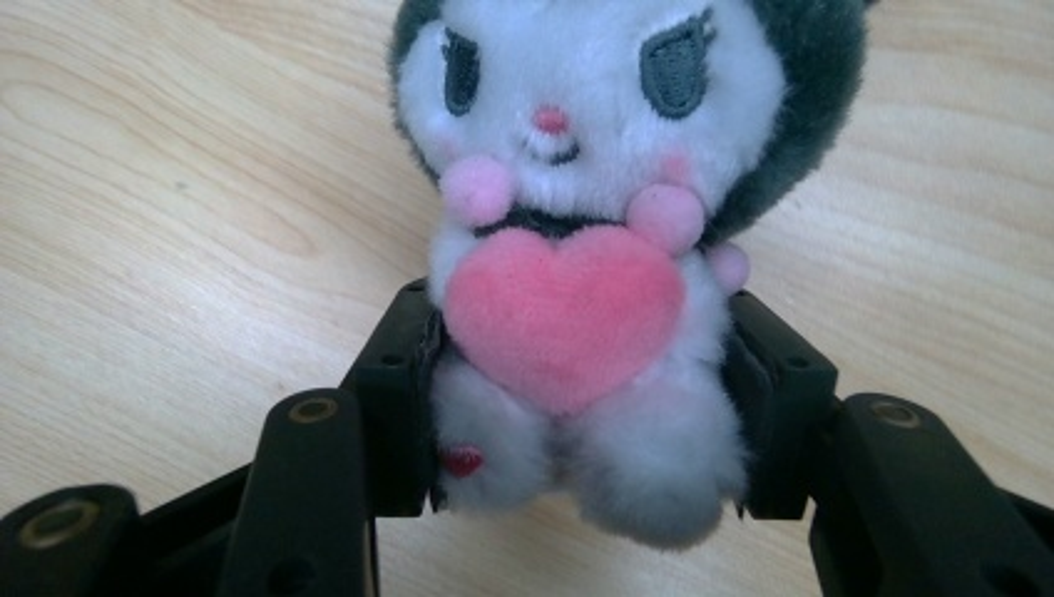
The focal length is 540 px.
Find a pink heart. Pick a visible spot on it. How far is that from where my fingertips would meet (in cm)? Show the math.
Where the fingertips would meet: at (568, 329), depth ≈ 11.2 cm
Pink heart: at (560, 314), depth ≈ 6.1 cm
Ahead = object depth − fingertip depth = 6.1 − 11.2 = -5.1 cm
Right of the fingertips ≈ -0.5 cm
Down from the fingertips ≈ -0.5 cm
Straight-line distance = √(ahead² + right² + down²) = √((-5.1)² + (-0.5)² + (-0.5)²) = 5.1 cm
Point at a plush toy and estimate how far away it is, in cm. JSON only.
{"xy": [617, 123], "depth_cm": 6.1}
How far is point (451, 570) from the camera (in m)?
0.157
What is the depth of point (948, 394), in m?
0.158
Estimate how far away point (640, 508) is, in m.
0.063
